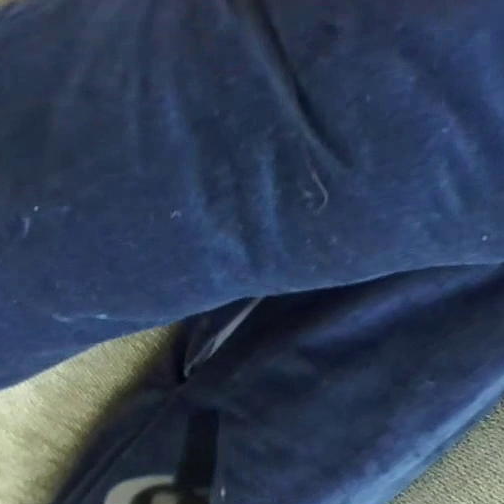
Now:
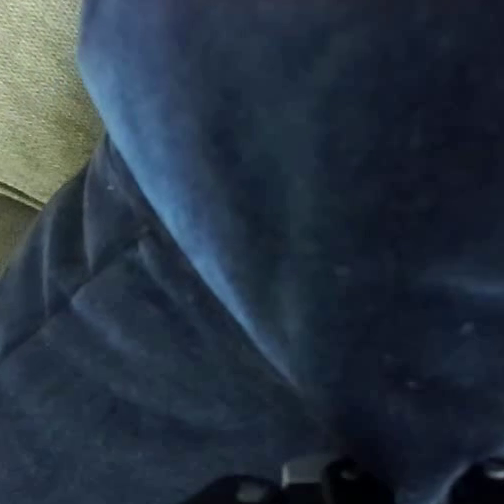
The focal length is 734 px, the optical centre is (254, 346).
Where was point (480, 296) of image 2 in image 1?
out of view
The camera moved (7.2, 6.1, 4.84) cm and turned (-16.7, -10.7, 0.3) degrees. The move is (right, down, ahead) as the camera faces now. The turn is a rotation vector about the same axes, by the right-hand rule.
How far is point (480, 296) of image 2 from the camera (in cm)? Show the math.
Match in image 1: out of view, so can't triangulate
Depth ~ 12.0 cm
